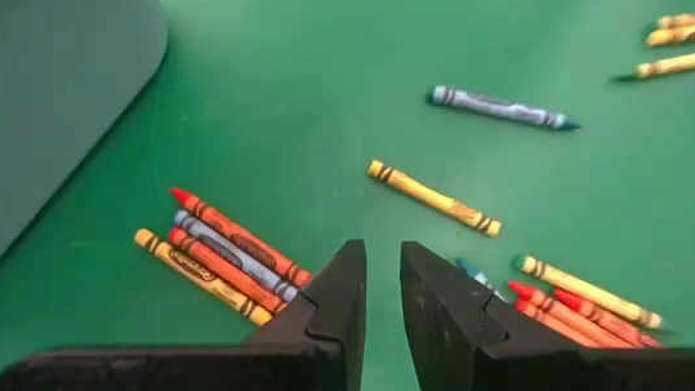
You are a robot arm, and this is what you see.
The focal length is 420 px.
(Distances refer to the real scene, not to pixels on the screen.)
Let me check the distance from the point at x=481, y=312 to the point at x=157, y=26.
22.4 cm
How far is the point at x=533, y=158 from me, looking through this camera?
24.4 cm
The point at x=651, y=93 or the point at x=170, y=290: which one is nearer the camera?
The point at x=170, y=290
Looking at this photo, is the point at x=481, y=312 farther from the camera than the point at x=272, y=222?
No
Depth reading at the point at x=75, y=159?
22.0 cm
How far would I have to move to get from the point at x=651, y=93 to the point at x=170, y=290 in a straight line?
30.6 cm
